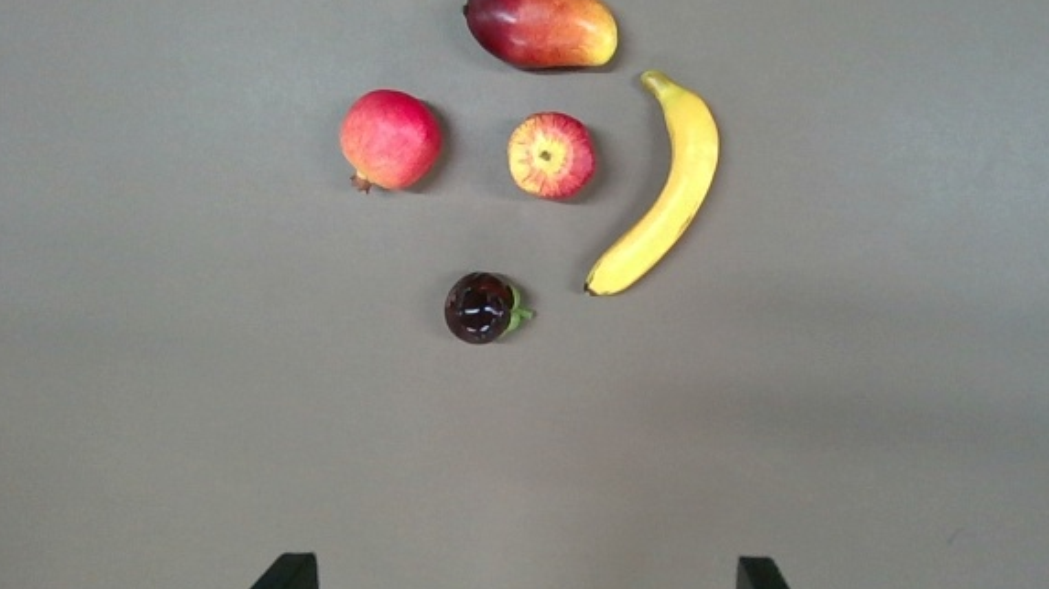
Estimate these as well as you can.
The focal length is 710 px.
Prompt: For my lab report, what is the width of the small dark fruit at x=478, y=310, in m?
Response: 0.07 meters

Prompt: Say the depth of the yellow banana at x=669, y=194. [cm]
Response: 58 centimeters

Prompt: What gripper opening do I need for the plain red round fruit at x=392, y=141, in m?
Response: 0.08 meters

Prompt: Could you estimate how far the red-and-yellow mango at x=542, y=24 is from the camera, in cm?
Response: 54 centimeters

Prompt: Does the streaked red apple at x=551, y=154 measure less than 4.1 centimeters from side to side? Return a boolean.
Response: false

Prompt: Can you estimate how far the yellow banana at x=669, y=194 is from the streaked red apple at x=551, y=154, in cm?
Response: 10 centimeters

